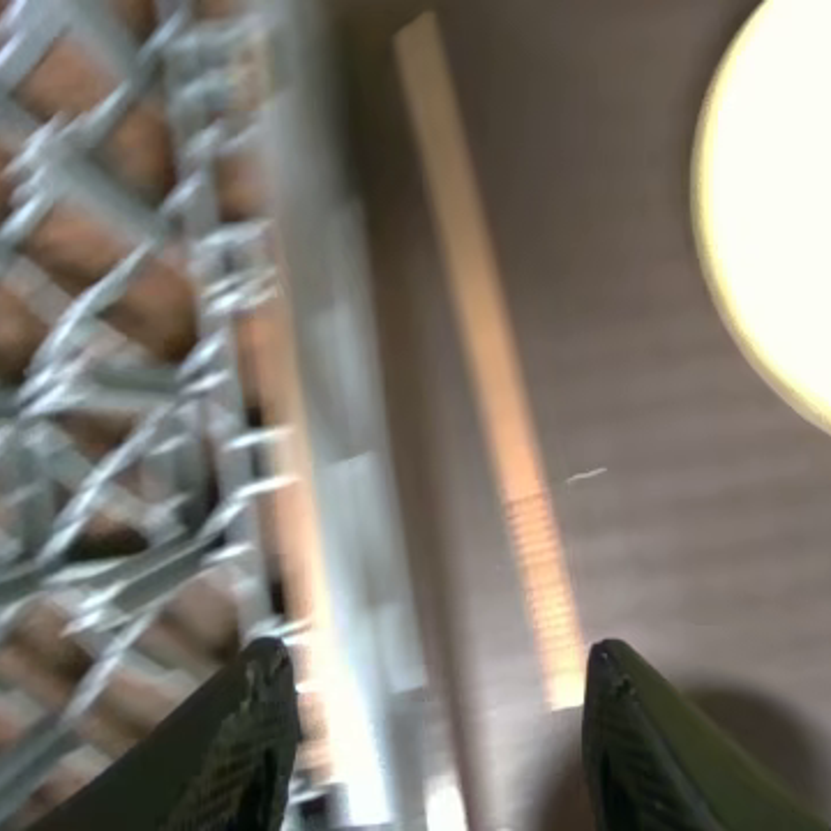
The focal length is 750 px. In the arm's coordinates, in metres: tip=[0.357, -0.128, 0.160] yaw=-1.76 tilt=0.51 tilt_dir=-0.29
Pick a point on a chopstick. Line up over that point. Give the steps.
Chopstick: pixel (492, 372)
Where the gripper would land: (399, 541)
Offset right in the picture ~ 0.031 m
Offset up in the picture ~ 0.057 m
Picture right, in the arm's axes = (cos(yaw), sin(yaw)) = (cos(-1.76), sin(-1.76)) = (-0.188, -0.982)
Picture up, in the arm's axes = (-sin(yaw), cos(yaw)) = (0.982, -0.188)
Move = offset right * picture right + offset up * picture up = 0.031 * (-0.188, -0.982) + 0.057 * (0.982, -0.188) = (0.050, -0.041) m
New position = tip + move = (0.357, -0.128) + (0.050, -0.041) = (0.407, -0.169) m
Length of the move = sqrt(0.050**2 + (-0.041)**2) = 0.065 m
Lined up before moving (within 0.02 m)? 0.065 >= 0.02, so no
